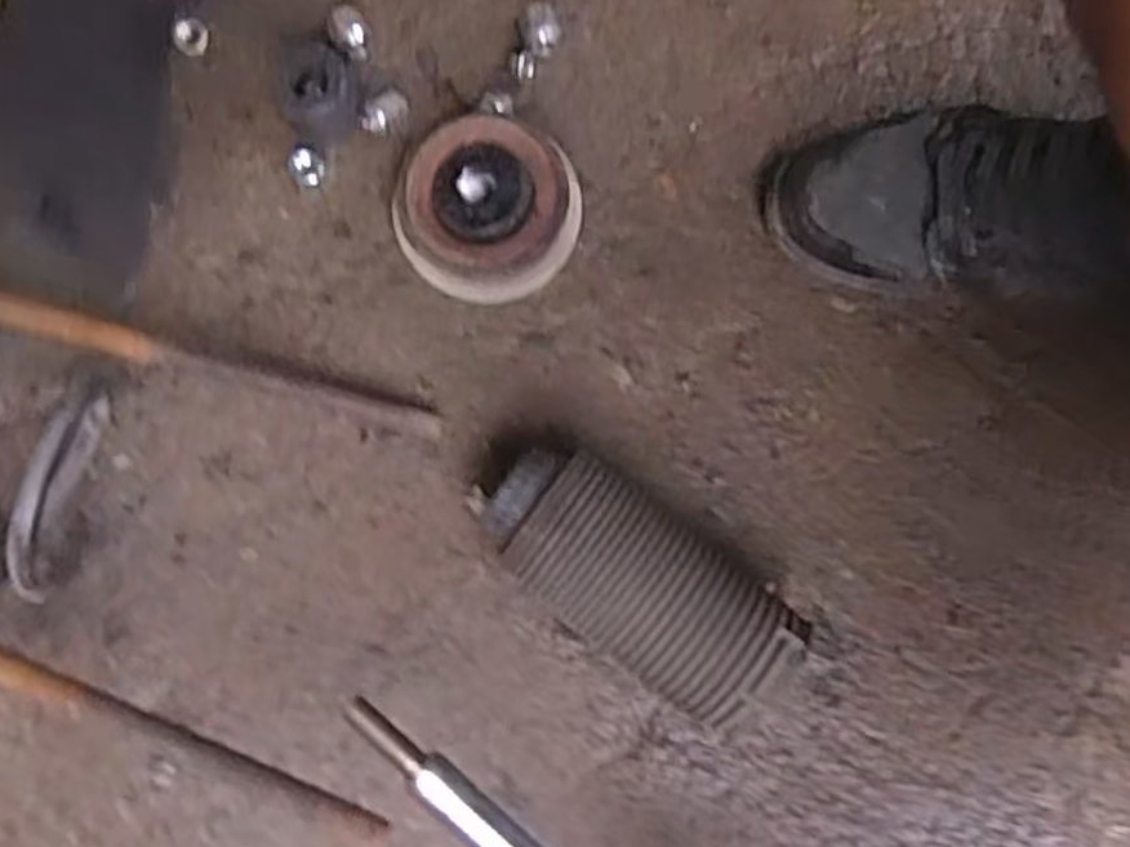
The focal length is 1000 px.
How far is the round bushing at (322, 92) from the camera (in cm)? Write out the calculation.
Endpoints: (319, 39), (319, 145)
Actual span ~ 5.8 cm
Span in pixels = 145 - 39 = 106 px
Distance from the camera = focal length * actual span / span in pixels = 1000 * 5.8 / 106 = 54.7 cm
